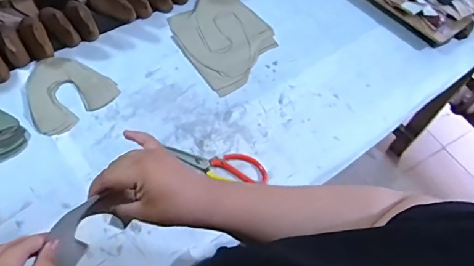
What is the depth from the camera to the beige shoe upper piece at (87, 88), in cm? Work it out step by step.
Edge pixels: (25, 91), (120, 91)
Real size parallel to the image plane ≈ 19.9 cm
Apparent size = 120 - 25 = 95 px
Focal length ≈ 430 px
Depth = focal length * real size / apparent size = 430 * 19.9 / 95 = 90.1 cm
